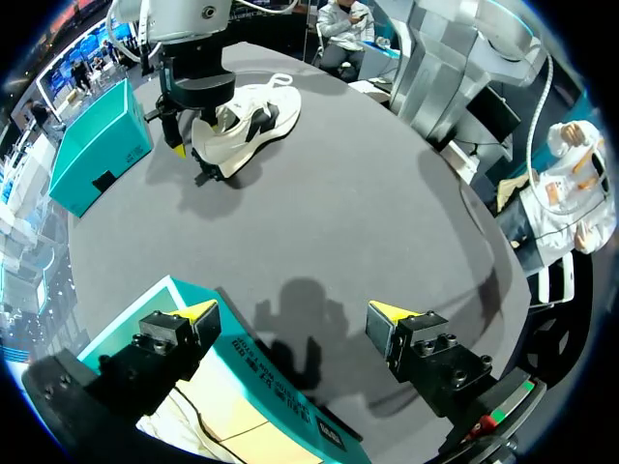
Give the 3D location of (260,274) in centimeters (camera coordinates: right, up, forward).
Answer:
(-6.4, -6.5, 30.3)

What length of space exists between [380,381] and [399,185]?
373 mm

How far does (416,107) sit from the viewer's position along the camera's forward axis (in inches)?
24.77

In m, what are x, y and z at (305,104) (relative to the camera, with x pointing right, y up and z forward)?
(0.006, 0.331, 0.463)

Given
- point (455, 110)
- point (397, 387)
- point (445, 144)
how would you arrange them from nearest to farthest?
point (397, 387) < point (455, 110) < point (445, 144)

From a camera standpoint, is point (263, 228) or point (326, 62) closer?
point (263, 228)

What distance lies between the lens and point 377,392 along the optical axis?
0.783 feet

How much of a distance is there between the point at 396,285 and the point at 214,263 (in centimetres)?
30.0

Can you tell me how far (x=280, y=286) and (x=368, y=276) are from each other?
5.44 inches

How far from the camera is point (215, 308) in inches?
4.07

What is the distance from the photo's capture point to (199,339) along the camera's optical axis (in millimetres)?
78

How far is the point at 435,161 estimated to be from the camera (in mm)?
426

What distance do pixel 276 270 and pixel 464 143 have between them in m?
1.19

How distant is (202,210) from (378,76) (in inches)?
52.58

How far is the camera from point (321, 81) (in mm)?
523

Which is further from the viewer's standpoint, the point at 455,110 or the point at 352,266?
the point at 455,110

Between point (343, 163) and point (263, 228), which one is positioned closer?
point (263, 228)

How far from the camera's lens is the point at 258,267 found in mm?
306

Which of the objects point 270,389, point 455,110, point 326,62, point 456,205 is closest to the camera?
point 270,389

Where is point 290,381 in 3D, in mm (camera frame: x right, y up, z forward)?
(-18, -222, 243)

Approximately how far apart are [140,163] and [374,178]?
0.55 m

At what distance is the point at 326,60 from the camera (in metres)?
1.17

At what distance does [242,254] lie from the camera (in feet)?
1.02
